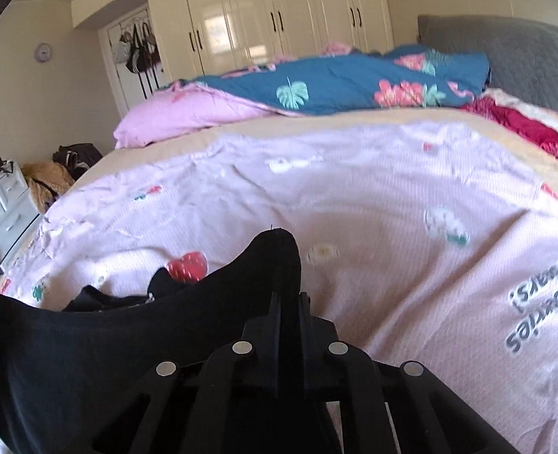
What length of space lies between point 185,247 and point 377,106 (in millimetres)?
770

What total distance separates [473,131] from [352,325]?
0.53 metres

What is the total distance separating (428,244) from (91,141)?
3059mm

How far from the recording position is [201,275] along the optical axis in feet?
0.78

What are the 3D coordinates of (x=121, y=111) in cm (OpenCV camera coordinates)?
(-216.7, -159.7, 256.3)

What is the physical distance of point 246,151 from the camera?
48.0cm

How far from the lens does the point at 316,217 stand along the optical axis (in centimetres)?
28.8

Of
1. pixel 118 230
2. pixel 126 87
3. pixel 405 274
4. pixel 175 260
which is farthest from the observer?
pixel 126 87

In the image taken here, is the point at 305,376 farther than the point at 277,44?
No

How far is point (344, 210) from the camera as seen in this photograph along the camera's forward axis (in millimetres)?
286

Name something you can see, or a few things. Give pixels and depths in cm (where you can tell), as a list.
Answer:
- grey headboard (531, 56)
- pink strawberry-print sheet (371, 216): 26.7 cm
- cloth (91, 356)
- red blanket (522, 128)

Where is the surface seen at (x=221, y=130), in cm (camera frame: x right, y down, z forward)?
(-20.5, -33.9, 80.0)

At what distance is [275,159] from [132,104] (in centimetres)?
330.6

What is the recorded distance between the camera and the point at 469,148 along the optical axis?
1.200 ft

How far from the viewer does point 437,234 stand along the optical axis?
222mm

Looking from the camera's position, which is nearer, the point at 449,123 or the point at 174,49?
the point at 449,123

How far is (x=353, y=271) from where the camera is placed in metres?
0.21

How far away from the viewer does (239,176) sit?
0.41m
